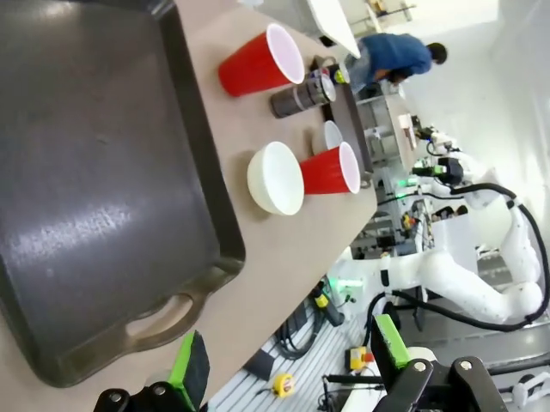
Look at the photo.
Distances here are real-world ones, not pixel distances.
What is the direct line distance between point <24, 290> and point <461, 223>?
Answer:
Around 319.7 centimetres
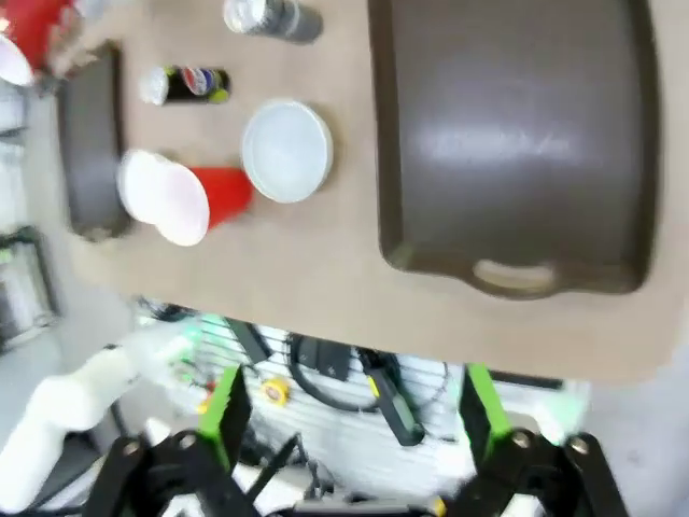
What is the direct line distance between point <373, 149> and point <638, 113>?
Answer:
Around 28.5 centimetres
